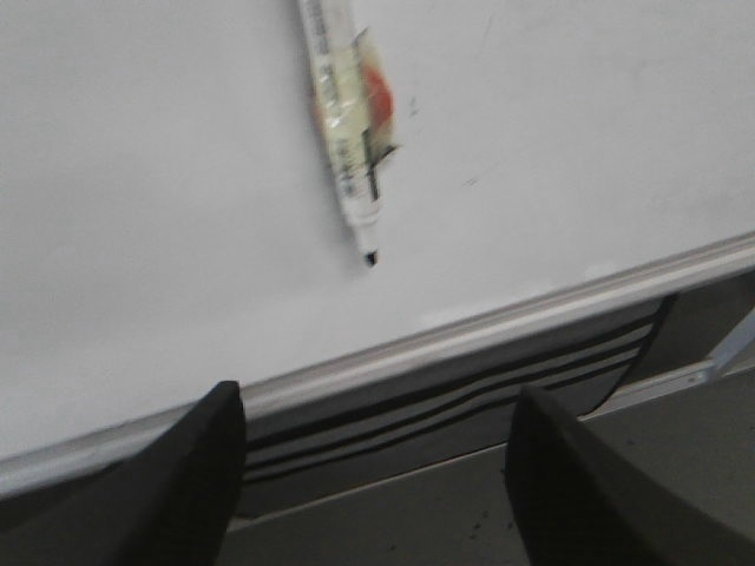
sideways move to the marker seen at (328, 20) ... left by 1.5 cm
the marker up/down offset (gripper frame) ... up by 7.8 cm
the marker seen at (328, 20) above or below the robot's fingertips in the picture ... above
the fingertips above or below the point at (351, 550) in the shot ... above
